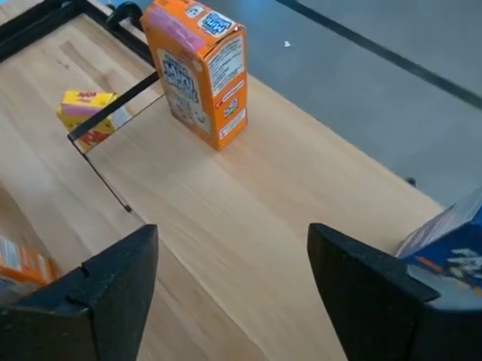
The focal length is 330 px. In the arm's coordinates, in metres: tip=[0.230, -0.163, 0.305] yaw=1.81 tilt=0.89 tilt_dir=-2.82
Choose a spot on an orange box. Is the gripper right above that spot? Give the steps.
Orange box: pixel (200, 70)
Spot straight below the gripper: (241, 313)
Gap right in the image ≈ -0.021 m
Gap up in the image ≈ 0.145 m
Image right, in the arm's axes = (cos(yaw), sin(yaw)) = (cos(1.81), sin(1.81)) = (-0.237, 0.972)
Image up, in the arm's axes = (-sin(yaw), cos(yaw)) = (-0.972, -0.237)
Move = gap right × image right + gap up × image up = -0.021 × (-0.237, 0.972) + 0.145 × (-0.972, -0.237) = (-0.136, -0.055) m
Target = tip + move = (0.230, -0.163) + (-0.136, -0.055) = (0.094, -0.218) m
Length of the move = √((-0.136)² + (-0.055)²) = 0.147 m
Lined up (within 0.02 m)? 0.147 ≥ 0.02, so no
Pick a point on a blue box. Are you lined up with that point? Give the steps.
Blue box: pixel (471, 241)
Spot straight below the gripper: (241, 313)
Gap right in the image ≈ 0.116 m
Gap up in the image ≈ 0.017 m
Image right, in the arm's axes = (cos(yaw), sin(yaw)) = (cos(1.81), sin(1.81)) = (-0.237, 0.972)
Image up, in the arm's axes = (-sin(yaw), cos(yaw)) = (-0.972, -0.237)
Move = gap right × image right + gap up × image up = 0.116 × (-0.237, 0.972) + 0.017 × (-0.972, -0.237) = (-0.044, 0.109) m
Target = tip + move = (0.230, -0.163) + (-0.044, 0.109) = (0.186, -0.054) m
Length of the move = √((-0.044)² + 0.109²) = 0.118 m
Lined up (within 0.02 m)? 0.118 ≥ 0.02, so no
